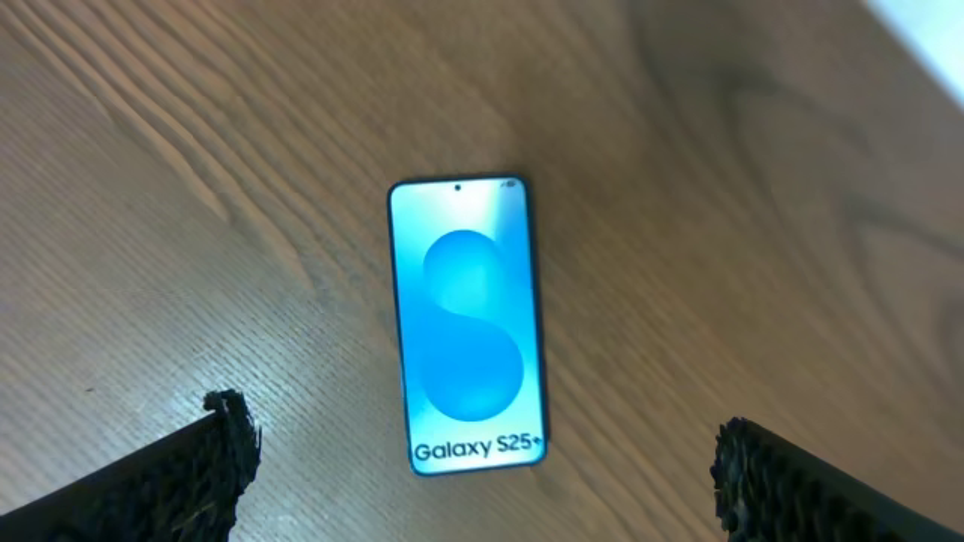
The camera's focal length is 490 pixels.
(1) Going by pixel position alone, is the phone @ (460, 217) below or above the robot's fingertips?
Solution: In the photo, the phone @ (460, 217) is above the robot's fingertips.
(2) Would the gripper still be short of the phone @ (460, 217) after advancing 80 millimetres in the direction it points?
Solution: yes
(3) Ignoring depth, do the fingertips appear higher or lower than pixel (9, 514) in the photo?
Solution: In the photo, the fingertips appear higher than pixel (9, 514).
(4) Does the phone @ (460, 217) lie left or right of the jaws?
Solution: That's left.
